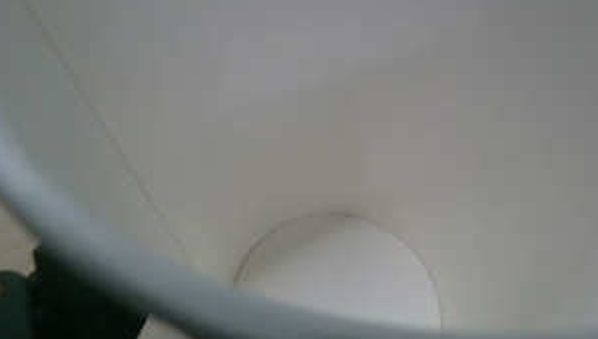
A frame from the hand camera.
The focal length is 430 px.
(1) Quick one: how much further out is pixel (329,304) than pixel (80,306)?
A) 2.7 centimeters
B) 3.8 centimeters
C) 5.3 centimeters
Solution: C
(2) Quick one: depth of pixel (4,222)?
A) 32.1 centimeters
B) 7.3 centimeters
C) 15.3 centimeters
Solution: C
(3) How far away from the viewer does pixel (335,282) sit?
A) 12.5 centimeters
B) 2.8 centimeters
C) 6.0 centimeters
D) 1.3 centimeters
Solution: A
